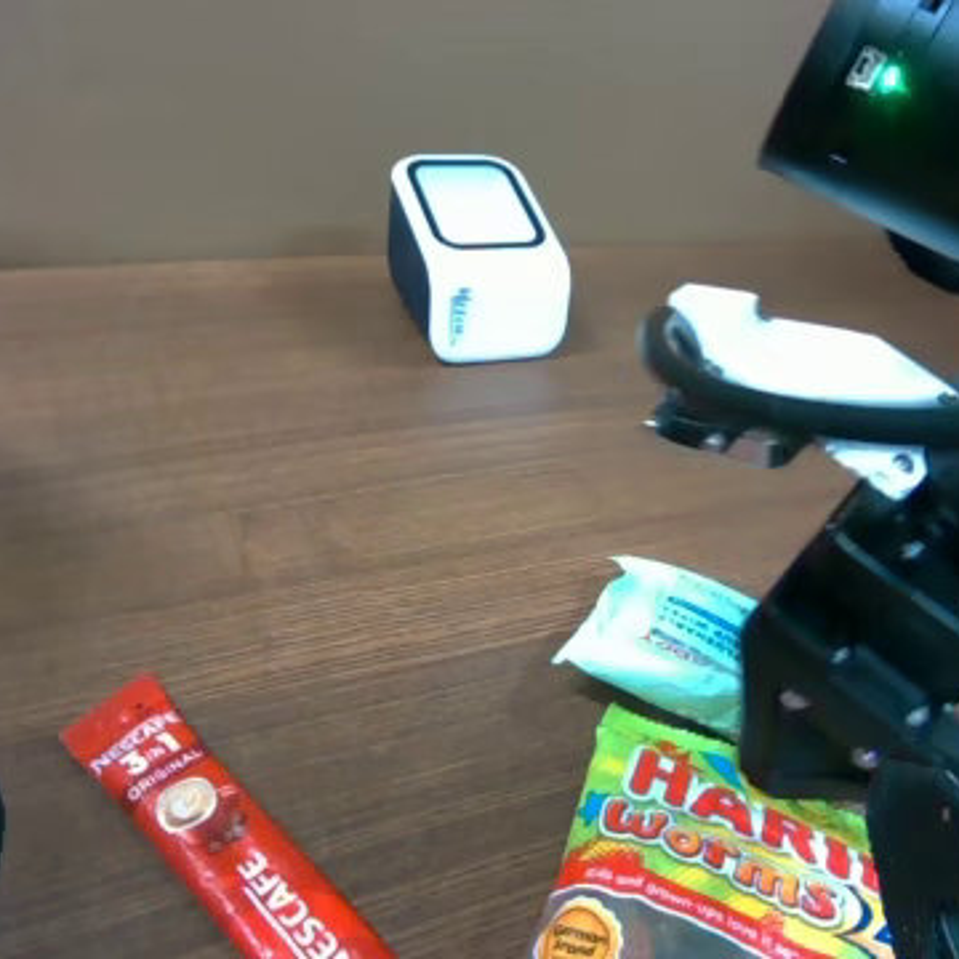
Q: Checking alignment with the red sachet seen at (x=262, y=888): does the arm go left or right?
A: left
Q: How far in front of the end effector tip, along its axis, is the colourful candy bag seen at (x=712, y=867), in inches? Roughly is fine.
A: 4
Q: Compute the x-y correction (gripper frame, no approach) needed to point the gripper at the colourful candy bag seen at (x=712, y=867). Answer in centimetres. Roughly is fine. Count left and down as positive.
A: (-8, 13)
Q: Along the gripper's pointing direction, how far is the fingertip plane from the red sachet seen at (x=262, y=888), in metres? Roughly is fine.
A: 0.09
